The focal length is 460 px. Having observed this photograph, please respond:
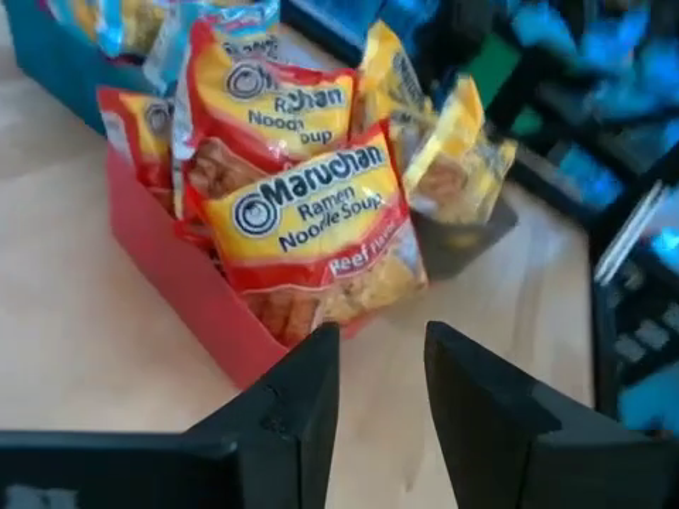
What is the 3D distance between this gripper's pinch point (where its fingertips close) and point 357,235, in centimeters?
15.7

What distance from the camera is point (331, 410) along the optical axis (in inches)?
3.41

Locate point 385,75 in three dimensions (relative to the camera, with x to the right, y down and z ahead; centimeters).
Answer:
(4.0, -15.8, 40.5)

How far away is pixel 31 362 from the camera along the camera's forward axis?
234 mm

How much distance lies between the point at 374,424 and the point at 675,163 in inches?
24.40

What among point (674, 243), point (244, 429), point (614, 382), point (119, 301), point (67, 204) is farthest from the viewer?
point (674, 243)

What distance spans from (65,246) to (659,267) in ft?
2.54

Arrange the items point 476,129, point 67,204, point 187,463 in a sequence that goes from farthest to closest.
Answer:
point 476,129, point 67,204, point 187,463

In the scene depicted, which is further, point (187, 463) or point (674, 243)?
point (674, 243)

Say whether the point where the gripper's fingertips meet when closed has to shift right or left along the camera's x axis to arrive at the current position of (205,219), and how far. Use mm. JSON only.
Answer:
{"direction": "left", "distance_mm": 77}

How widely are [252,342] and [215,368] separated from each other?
0.05 meters

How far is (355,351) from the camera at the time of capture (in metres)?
0.34

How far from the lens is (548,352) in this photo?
0.44m

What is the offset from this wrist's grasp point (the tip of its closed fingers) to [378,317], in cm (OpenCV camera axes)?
(2.2, 3.1, 26.1)

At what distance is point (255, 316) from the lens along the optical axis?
0.790 feet

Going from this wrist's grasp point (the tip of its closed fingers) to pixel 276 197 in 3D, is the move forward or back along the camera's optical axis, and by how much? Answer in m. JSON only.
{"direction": "forward", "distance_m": 0.125}

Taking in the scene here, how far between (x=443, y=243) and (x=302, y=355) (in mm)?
335

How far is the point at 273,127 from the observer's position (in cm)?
26.7

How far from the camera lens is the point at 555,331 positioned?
0.47 meters

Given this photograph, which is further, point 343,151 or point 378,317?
point 378,317

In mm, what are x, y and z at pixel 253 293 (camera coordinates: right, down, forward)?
(-45, 21, 243)

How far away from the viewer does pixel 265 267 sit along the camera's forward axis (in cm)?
23.6

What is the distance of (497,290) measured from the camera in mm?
479

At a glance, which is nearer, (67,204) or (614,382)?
(67,204)

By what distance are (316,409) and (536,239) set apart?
60.5 centimetres

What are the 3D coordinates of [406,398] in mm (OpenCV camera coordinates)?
(48, 103, 327)

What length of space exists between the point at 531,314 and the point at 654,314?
389mm
